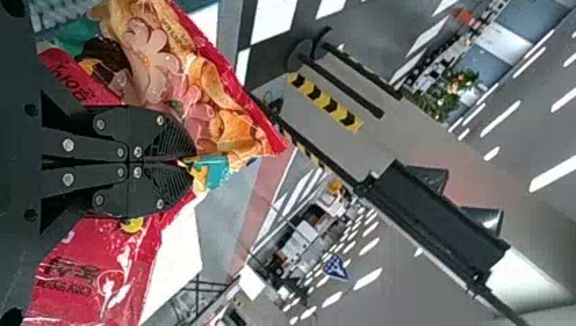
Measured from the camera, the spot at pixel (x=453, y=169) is 244 centimeters away.
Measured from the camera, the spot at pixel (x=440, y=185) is 168 centimeters away.
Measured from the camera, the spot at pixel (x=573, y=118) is 402 centimeters away.
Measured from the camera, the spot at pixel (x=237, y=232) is 534 centimeters away.
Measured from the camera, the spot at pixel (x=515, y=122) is 596 centimeters away.
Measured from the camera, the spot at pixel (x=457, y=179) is 238 centimeters away.
